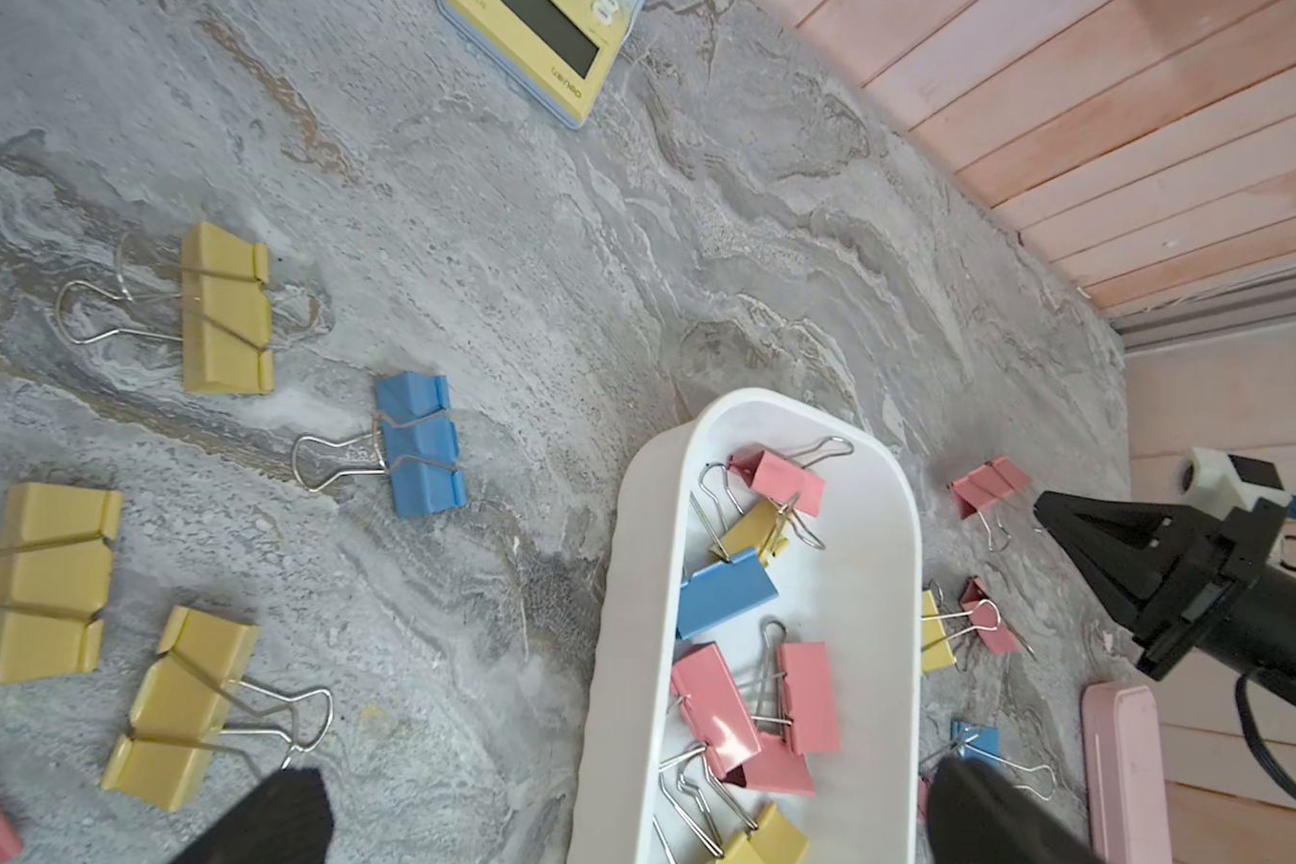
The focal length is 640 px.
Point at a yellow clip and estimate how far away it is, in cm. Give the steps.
Location: (227, 326)
Opposite edges: (227, 232), (227, 392)
Span in pixels = 392 - 232 = 160 px
Real span ≈ 5.1 cm
Distance = focal length · real span / span in pixels = 640 · 5.1 / 160 = 20.4 cm
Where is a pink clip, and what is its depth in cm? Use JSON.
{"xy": [704, 688], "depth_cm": 29.7}
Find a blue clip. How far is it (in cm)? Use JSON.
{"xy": [723, 588], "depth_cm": 30.4}
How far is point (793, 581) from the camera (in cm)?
36.2
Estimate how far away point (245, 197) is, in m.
0.232
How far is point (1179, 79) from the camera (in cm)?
45.6
